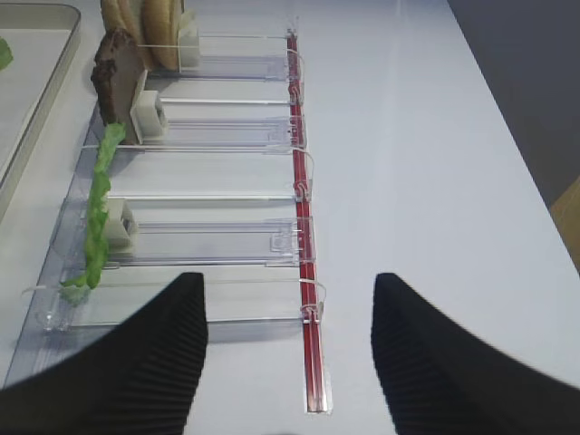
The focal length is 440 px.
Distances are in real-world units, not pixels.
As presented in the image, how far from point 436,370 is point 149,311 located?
0.058 meters

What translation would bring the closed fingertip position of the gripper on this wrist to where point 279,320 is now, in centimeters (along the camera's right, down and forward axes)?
(-0.8, 5.4, 17.8)

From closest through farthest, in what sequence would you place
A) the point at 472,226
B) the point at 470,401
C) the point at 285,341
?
the point at 470,401
the point at 285,341
the point at 472,226

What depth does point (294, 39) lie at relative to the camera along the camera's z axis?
1.652ft

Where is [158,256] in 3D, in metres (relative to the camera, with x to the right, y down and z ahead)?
(-0.099, 0.038, 0.325)

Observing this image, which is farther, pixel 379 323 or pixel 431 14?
pixel 431 14

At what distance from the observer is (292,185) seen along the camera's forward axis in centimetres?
37.2

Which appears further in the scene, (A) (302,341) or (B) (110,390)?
(A) (302,341)

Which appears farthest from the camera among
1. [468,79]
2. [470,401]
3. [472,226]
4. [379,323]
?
[468,79]

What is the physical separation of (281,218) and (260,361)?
0.112 metres

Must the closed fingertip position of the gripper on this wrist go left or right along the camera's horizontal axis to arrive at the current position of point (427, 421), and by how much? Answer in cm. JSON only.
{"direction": "right", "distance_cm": 2.4}

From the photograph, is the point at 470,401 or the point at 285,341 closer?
the point at 470,401

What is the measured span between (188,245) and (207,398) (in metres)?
0.111

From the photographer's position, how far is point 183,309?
9.7 centimetres

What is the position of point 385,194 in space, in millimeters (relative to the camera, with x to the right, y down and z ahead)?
(78, -8, 372)

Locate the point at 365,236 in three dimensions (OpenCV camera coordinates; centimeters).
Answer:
(5.7, 2.6, 34.4)

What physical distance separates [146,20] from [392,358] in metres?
0.381

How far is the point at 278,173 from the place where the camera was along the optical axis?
38.0 centimetres

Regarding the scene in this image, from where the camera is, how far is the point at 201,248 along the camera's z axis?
13.03 inches

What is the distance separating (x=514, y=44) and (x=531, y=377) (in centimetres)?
58.2

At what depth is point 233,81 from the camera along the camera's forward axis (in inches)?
17.84

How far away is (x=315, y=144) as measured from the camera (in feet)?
1.325

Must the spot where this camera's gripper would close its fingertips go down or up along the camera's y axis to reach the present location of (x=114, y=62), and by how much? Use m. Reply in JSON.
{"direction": "up", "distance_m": 0.126}

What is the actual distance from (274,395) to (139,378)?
218 mm

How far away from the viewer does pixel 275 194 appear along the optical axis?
36.6 centimetres

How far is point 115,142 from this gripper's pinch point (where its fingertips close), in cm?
17.9

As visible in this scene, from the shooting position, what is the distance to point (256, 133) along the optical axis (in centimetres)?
40.8
